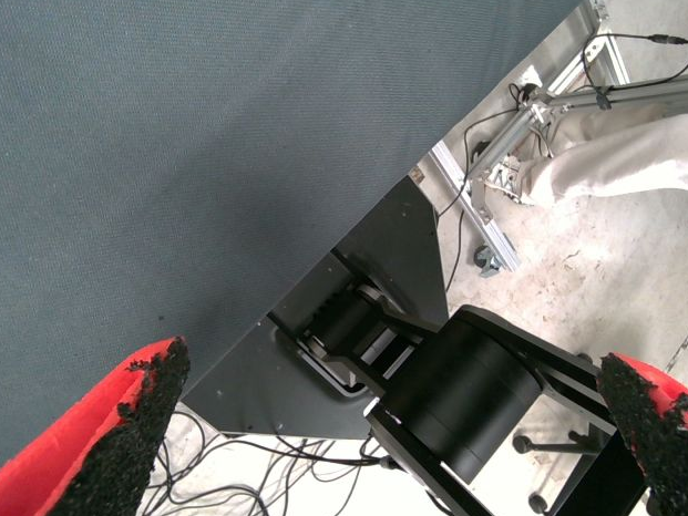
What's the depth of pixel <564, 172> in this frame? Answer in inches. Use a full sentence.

The camera is separated from pixel <564, 172> by 42 in.

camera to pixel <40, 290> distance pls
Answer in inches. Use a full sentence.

Seen from the camera, pixel <40, 290> lies at a depth of 6 in.

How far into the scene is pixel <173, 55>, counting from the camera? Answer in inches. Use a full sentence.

Judging by eye, pixel <173, 55> is 6 in from the camera.

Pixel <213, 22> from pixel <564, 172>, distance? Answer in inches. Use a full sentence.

As the crow flies, pixel <213, 22> to pixel <564, 172> is 44 in.

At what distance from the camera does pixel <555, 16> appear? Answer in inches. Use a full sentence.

In this image, the depth of pixel <555, 16> is roughly 8 in.

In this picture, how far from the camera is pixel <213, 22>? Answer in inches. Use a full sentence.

The distance between the camera and pixel <213, 22> comes out to 6 in.

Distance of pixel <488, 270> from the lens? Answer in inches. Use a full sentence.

The distance between the camera and pixel <488, 270> comes out to 50 in.

